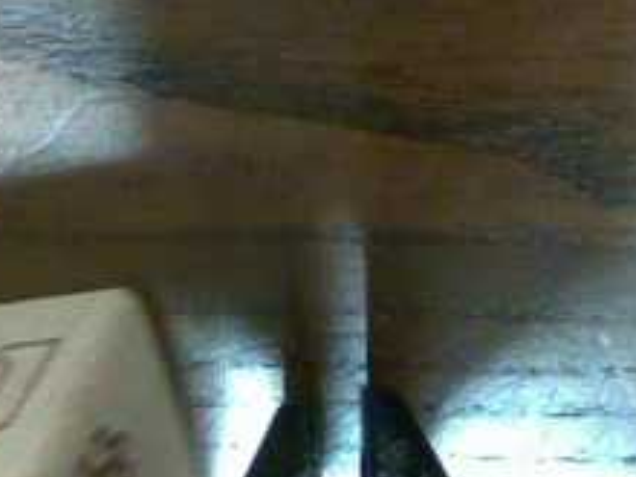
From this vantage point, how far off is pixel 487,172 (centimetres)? 8.3 centimetres.
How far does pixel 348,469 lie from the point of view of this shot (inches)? 4.0 inches or so.
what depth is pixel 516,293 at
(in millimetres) The depth is 89 millimetres.
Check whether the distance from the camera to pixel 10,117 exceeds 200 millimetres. no
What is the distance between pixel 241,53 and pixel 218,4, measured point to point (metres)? Close to 0.005 metres.
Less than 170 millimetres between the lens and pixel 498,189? yes
